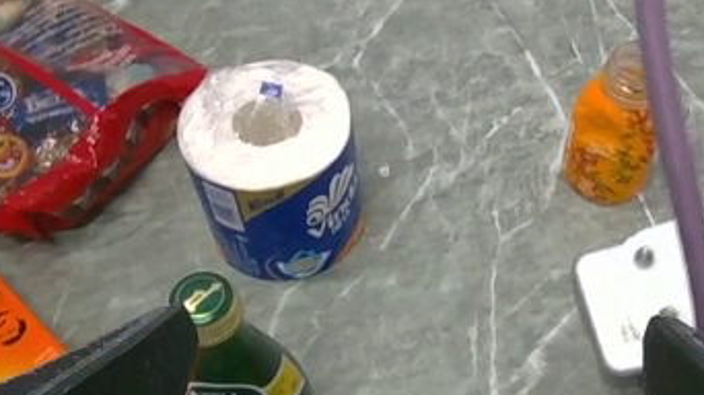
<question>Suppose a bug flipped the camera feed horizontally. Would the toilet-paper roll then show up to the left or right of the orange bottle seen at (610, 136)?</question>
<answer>Right.</answer>
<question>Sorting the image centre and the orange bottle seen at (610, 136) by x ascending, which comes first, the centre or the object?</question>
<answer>The centre.</answer>
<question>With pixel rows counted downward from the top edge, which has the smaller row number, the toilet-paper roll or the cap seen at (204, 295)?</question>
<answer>The toilet-paper roll.</answer>
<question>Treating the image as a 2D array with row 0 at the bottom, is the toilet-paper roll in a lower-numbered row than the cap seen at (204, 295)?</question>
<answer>No.</answer>
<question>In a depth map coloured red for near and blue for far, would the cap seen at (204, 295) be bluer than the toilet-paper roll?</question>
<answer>No.</answer>
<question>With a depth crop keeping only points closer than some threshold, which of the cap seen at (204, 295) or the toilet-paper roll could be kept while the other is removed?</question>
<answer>The cap.</answer>
